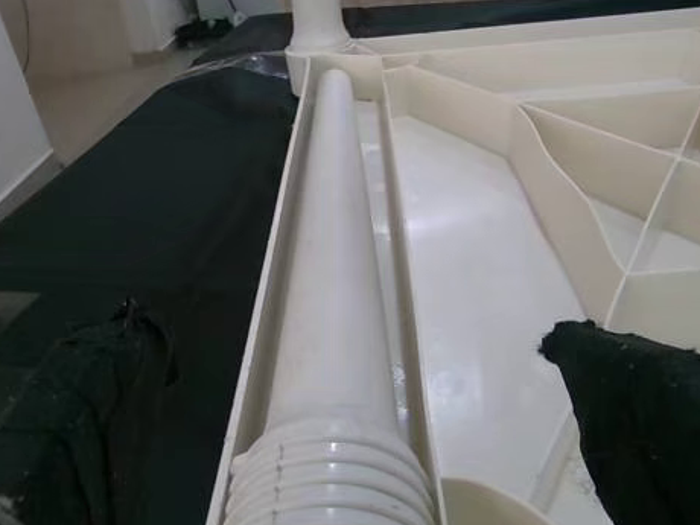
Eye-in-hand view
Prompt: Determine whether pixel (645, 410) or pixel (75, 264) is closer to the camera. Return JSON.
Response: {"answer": "pixel (645, 410)"}

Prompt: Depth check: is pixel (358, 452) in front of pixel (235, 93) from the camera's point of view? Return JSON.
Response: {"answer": true}

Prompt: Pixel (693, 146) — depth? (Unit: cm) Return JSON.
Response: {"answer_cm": 31.4}

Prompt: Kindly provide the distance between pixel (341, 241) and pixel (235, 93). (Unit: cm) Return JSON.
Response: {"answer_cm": 30.1}

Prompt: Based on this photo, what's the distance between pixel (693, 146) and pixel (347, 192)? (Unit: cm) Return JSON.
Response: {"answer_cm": 18.5}

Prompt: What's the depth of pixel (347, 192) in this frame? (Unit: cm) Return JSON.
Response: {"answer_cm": 24.7}

